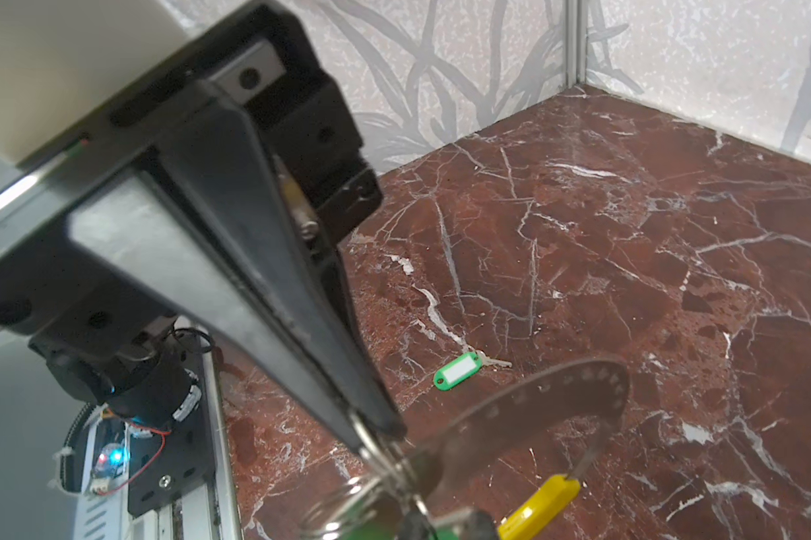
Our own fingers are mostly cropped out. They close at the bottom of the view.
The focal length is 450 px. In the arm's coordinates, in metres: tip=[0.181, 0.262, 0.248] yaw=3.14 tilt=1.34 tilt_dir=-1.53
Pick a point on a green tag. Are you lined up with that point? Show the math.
Green tag: at (468, 362)
Where the gripper would land, going straight down: below the picture
Error right in the picture ≈ -0.018 m
Error up in the picture ≈ 0.232 m
Picture right, in the arm's axes = (cos(yaw), sin(yaw)) = (cos(3.14), sin(3.14)) = (-1.000, 0.002)
Picture up, in the arm's axes = (-sin(yaw), cos(yaw)) = (-0.002, -1.000)
Move = error right × picture right + error up × picture up = -0.018 × (-1.000, 0.002) + 0.232 × (-0.002, -1.000) = (0.018, -0.232) m
New position = tip + move = (0.181, 0.262) + (0.018, -0.232) = (0.199, 0.030) m
Distance to move = √(0.018² + (-0.232)²) = 0.233 m
Lined up (within 0.02 m)? 0.233 ≥ 0.02, so no
